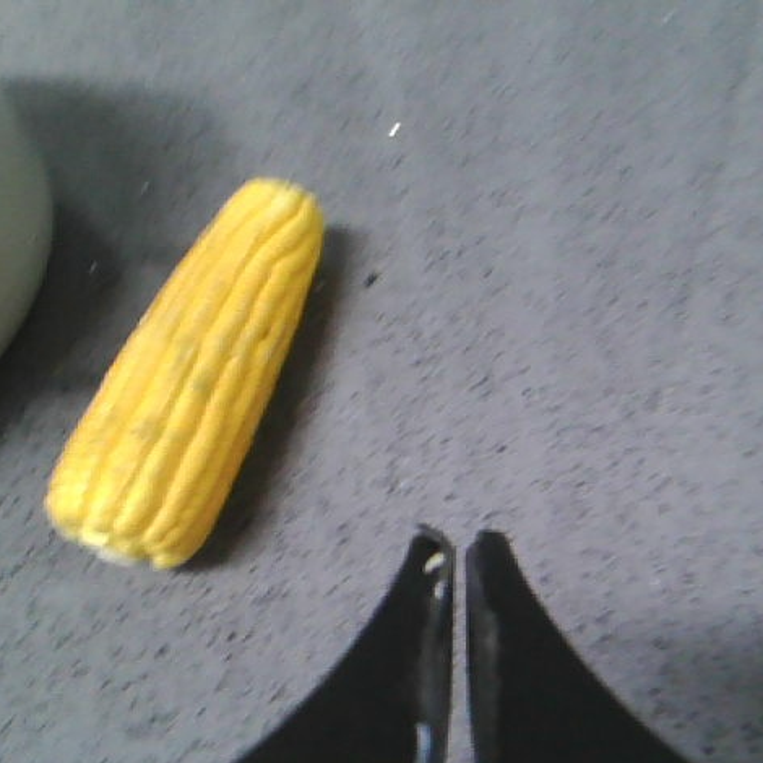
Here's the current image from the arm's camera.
the corn distance from lens - 23.8cm
the corn span across - 4.8cm
longest side of the corn - 14.8cm
